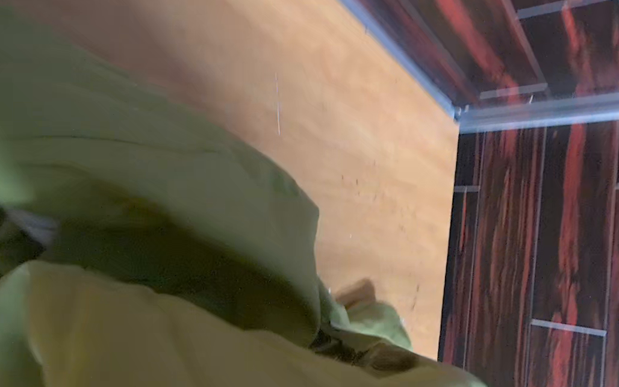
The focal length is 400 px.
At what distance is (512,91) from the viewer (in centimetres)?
70.5

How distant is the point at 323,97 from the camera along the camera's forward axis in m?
0.461

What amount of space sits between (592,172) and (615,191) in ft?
0.152

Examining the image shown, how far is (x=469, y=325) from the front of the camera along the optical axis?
2.404 ft

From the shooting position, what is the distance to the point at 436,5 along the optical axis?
0.517 meters

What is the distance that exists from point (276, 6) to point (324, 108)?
0.107 meters

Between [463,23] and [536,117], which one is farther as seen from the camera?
[536,117]

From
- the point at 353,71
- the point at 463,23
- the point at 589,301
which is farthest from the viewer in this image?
the point at 589,301

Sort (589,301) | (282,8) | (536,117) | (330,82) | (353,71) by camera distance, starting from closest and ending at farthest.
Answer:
(282,8)
(330,82)
(353,71)
(589,301)
(536,117)

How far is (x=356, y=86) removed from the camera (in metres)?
0.511

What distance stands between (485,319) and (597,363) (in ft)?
0.607

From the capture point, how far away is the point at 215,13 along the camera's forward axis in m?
0.352

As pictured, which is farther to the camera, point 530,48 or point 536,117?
point 536,117

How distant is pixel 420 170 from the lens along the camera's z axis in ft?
2.138

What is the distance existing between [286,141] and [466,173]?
514mm

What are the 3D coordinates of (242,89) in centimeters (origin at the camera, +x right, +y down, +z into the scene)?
(-5.6, -8.2, 37.2)

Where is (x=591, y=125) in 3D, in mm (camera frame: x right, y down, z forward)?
(489, -108, 681)

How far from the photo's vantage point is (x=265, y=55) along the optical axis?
39.4 cm

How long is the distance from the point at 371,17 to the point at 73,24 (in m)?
0.371

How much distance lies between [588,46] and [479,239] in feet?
1.143

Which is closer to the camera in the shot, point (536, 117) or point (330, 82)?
point (330, 82)

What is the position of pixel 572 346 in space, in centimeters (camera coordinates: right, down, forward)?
(44.0, 23.8, 62.3)

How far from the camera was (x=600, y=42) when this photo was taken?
1.745ft
